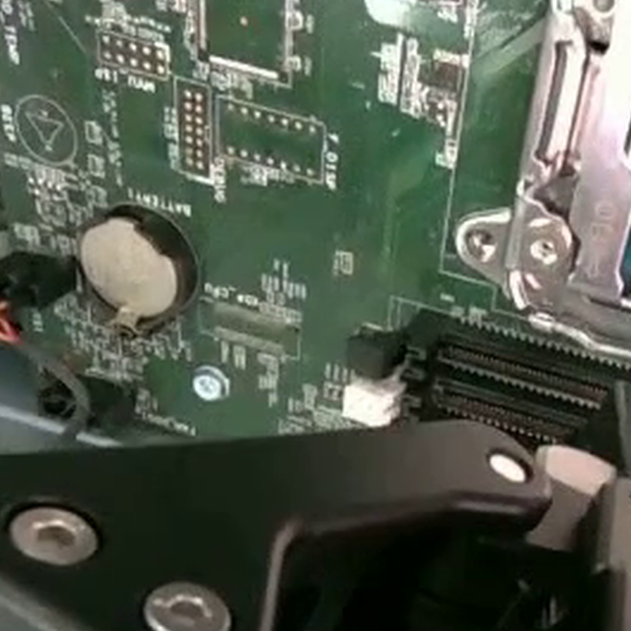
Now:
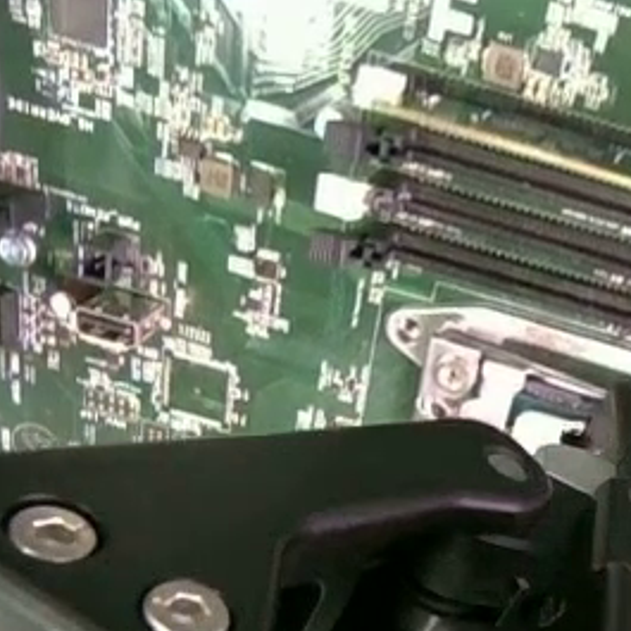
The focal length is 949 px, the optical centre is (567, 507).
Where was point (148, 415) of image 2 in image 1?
[182, 69]
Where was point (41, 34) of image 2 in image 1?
out of view
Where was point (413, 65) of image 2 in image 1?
out of view
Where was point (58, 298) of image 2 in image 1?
out of view
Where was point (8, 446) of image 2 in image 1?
[12, 134]
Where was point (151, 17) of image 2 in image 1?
out of view
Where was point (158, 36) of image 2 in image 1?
out of view
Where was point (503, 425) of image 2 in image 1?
out of view
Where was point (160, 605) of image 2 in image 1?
on the gripper
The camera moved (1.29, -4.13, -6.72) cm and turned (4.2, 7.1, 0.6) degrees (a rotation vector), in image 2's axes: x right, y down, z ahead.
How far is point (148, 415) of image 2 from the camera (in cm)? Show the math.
Same point in image 1: (182, 69)
Lens distortion: small
With the camera's turn undone = (182, 69) rotated by (-4.2, -7.1, -0.6) degrees = (47, 132)
Shift in y = 132 − 415 = -283 px
Pixels from centre = 132 − 507 = -375 px
Depth = (focal length × move down − pixels from centre × move ahead) / shift = (949 × (-4.13) − (-375) × (-6.72)) / (-283) = (-3919.37 − 2520) / (-283) = -6439.37 / (-283) = 22.8 cm
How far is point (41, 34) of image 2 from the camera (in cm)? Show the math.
Same point in image 1: out of view, so can't triangulate
Depth by eye ≈ 18.4 cm
